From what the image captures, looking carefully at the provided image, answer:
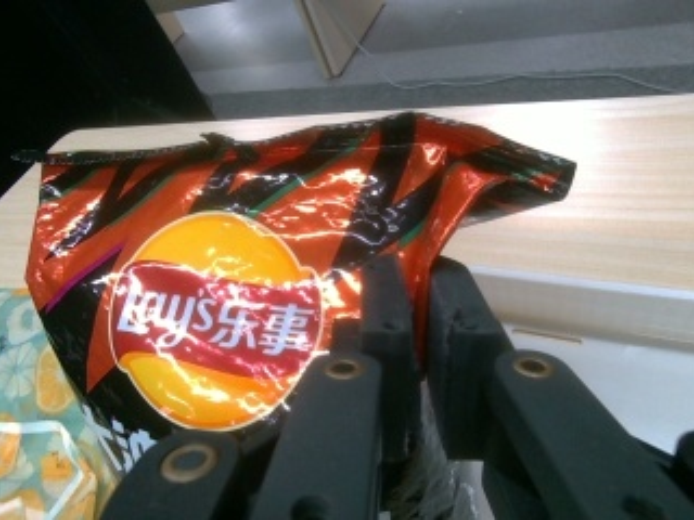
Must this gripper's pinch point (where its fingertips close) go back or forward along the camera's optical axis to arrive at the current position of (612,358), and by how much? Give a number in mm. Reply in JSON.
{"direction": "forward", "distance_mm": 129}

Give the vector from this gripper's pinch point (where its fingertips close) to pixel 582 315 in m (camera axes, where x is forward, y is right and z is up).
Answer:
(0.132, 0.111, -0.023)

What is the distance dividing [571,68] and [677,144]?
124.0 cm

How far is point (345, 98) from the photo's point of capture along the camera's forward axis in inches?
63.48

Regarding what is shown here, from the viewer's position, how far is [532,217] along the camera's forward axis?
315mm

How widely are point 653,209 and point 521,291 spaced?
0.402 ft

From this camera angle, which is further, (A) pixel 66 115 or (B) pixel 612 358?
(A) pixel 66 115

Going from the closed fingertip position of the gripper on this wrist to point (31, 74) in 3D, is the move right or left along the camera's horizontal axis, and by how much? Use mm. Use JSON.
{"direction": "left", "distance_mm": 799}

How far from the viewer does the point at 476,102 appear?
4.605 ft

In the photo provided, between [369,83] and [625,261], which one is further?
[369,83]

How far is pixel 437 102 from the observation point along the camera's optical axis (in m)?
1.455

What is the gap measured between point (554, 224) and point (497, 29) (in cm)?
156.5

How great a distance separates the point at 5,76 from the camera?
114.7 centimetres

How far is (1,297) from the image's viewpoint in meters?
0.419

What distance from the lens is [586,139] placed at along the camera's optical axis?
34.3 centimetres

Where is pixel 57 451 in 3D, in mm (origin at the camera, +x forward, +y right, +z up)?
(304, -183, -122)

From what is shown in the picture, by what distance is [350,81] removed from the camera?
1.673 meters

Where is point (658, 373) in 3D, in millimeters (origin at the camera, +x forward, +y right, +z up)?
(230, 157, -57)

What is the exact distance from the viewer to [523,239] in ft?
1.006

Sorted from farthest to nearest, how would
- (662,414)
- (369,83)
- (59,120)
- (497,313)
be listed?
(369,83)
(59,120)
(497,313)
(662,414)

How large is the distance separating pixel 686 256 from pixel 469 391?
0.264m

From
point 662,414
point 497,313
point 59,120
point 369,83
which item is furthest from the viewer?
point 369,83

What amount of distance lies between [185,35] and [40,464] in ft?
8.281

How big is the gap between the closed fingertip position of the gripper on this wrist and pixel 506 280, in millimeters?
155

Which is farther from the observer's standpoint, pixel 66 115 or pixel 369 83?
pixel 369 83

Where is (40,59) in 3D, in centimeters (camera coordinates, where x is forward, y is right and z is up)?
(121.6, -77.5, 50.8)

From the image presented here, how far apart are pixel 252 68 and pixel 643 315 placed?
1981mm
